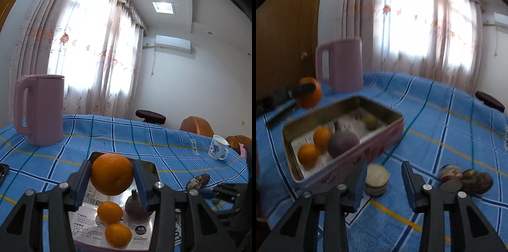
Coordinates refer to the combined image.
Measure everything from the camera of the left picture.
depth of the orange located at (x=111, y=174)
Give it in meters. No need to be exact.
0.10 meters
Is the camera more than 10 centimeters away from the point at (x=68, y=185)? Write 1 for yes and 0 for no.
0
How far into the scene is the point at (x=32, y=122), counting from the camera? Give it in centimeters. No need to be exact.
26 centimeters
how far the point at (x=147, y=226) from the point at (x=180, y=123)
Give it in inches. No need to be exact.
102 inches
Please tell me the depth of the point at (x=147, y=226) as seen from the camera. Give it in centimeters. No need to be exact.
14 centimeters
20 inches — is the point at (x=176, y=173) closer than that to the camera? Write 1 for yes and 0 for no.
1
